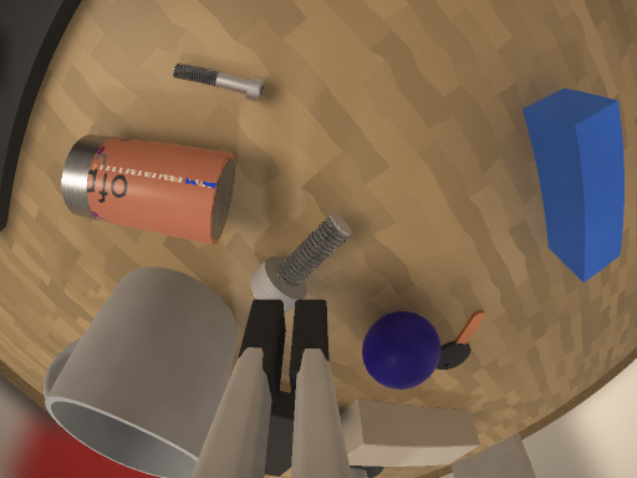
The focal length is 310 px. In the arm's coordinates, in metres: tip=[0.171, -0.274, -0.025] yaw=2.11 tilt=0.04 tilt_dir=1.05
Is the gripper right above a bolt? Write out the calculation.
Bolt: pixel (299, 264)
Where the gripper would land: (292, 282)
Error right in the picture ≈ 0.002 m
Error up in the picture ≈ 0.009 m
Picture right, in the arm's axes = (cos(yaw), sin(yaw)) = (cos(2.11), sin(2.11)) = (-0.513, 0.858)
Picture up, in the arm's axes = (-sin(yaw), cos(yaw)) = (-0.858, -0.513)
Move = error right * picture right + error up * picture up = 0.002 * (-0.513, 0.858) + 0.009 * (-0.858, -0.513) = (-0.009, -0.003) m
Target = tip + move = (0.171, -0.274) + (-0.009, -0.003) = (0.162, -0.277) m
Length of the move = sqrt((-0.009)^2 + (-0.003)^2) = 0.009 m
Lined up (within 0.02 m)? 0.009 < 0.02, so yes
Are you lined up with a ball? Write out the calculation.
Ball: pixel (401, 350)
Where the gripper would land: (292, 282)
Error right in the picture ≈ 0.046 m
Error up in the picture ≈ -0.026 m
Picture right, in the arm's axes = (cos(yaw), sin(yaw)) = (cos(2.11), sin(2.11)) = (-0.513, 0.858)
Picture up, in the arm's axes = (-sin(yaw), cos(yaw)) = (-0.858, -0.513)
Move = error right * picture right + error up * picture up = 0.046 * (-0.513, 0.858) + (-0.026) * (-0.858, -0.513) = (-0.001, 0.053) m
Target = tip + move = (0.171, -0.274) + (-0.001, 0.053) = (0.170, -0.221) m
Length of the move = sqrt((-0.001)^2 + 0.053^2) = 0.053 m
Lined up (within 0.02 m)? 0.053 >= 0.02, so no
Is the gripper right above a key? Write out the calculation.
Key: pixel (460, 345)
Where the gripper would land: (292, 282)
Error right in the picture ≈ 0.099 m
Error up in the picture ≈ -0.064 m
Picture right, in the arm's axes = (cos(yaw), sin(yaw)) = (cos(2.11), sin(2.11)) = (-0.513, 0.858)
Picture up, in the arm's axes = (-sin(yaw), cos(yaw)) = (-0.858, -0.513)
Move = error right * picture right + error up * picture up = 0.099 * (-0.513, 0.858) + (-0.064) * (-0.858, -0.513) = (0.004, 0.118) m
Target = tip + move = (0.171, -0.274) + (0.004, 0.118) = (0.175, -0.156) m
Length of the move = sqrt(0.004^2 + 0.118^2) = 0.118 m
Lined up (within 0.02 m)? 0.118 >= 0.02, so no
